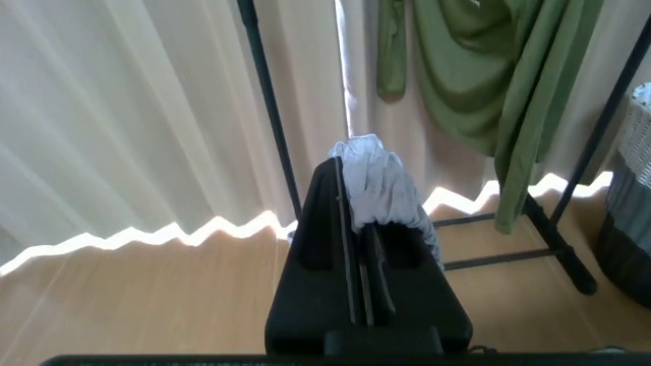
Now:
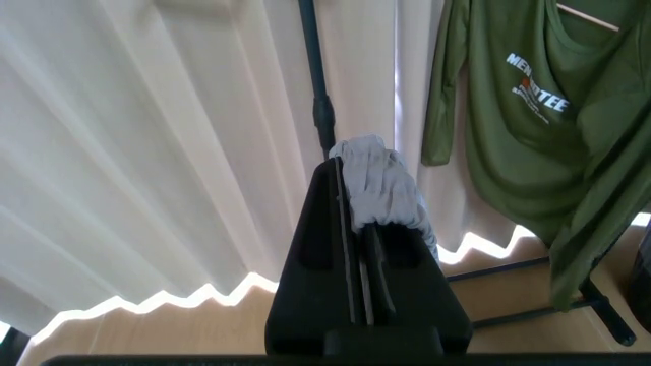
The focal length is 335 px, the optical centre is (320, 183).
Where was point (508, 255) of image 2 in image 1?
[477, 210]
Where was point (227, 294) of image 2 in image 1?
[190, 233]
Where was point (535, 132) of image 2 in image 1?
[470, 25]
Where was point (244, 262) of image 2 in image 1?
[210, 206]
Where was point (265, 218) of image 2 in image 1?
[221, 142]
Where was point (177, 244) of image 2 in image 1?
[135, 167]
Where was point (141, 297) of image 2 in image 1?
[109, 232]
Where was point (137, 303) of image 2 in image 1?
[105, 238]
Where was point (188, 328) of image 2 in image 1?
[150, 266]
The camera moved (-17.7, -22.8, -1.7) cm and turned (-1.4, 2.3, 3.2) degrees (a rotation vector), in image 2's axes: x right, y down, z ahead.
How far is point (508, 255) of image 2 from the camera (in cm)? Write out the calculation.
Match in image 1: (477, 210)
Lens distortion: small
Corrected for the turn = (477, 210) rotated by (1.4, -2.3, -3.2) degrees = (462, 193)
Disparity in y = 193 − 255 = -62 px
Pixels from centre = 193 − 183 = 10 px
Depth = (focal length × move down − pixels from centre × move ahead) / disparity = (335 × (-22.8) − 10 × (-1.7)) / (-62) = (-7638 − (-17)) / (-62) = -7621 / (-62) = 122.9 cm
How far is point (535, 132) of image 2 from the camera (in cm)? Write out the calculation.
Match in image 1: (470, 25)
Lens distortion: small
Corrected for the turn = (470, 25) rotated by (1.4, -2.3, -3.2) degrees = (447, 10)
Disparity in y = 10 − 132 = -122 px
Pixels from centre = 10 − 183 = -173 px
Depth = (focal length × move down − pixels from centre × move ahead) / disparity = (335 × (-22.8) − (-173) × (-1.7)) / (-122) = (-7638 − 294.1) / (-122) = -7932.1 / (-122) = 65.0 cm
